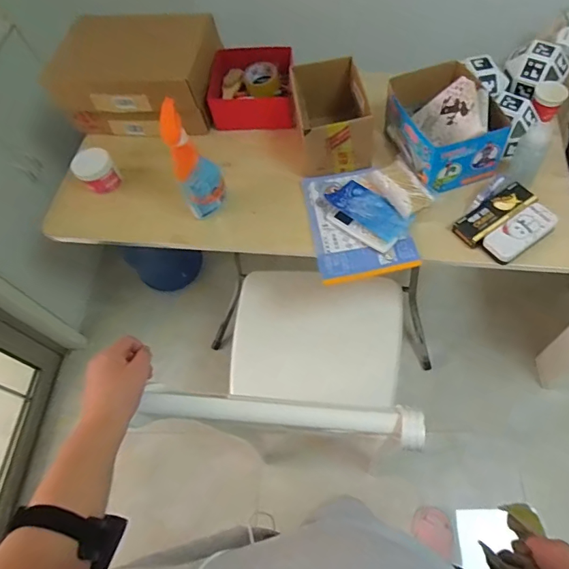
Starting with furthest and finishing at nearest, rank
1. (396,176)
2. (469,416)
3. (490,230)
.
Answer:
(469,416) > (396,176) > (490,230)

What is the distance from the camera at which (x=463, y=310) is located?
65.90 inches

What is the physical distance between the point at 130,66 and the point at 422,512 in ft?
5.129

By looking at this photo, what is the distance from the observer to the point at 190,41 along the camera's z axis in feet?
4.661

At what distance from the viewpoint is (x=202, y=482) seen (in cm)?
152.7

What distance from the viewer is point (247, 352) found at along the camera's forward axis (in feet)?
4.729

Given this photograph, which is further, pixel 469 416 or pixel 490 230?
pixel 469 416

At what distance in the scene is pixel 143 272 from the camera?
67.34 inches

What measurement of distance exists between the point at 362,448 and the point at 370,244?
85.1cm

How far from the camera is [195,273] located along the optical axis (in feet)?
5.995

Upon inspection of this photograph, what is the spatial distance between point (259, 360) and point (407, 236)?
2.356 feet

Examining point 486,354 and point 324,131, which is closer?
point 324,131

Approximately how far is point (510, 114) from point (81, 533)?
1.045m

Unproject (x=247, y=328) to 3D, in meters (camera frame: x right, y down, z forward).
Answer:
(-0.107, 0.134, 1.413)

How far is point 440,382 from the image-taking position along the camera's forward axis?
1.499 metres

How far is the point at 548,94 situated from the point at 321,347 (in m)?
0.912

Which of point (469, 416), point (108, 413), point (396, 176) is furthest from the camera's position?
point (469, 416)

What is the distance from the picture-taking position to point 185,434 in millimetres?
1536

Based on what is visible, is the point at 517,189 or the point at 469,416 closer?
the point at 517,189

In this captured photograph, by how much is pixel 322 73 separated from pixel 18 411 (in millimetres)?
1495

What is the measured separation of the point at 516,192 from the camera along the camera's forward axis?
0.916 metres

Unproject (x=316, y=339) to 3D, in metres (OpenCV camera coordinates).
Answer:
(0.103, 0.166, 1.382)

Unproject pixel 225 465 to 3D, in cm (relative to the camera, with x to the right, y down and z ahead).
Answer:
(-18.5, 58.9, 153.8)
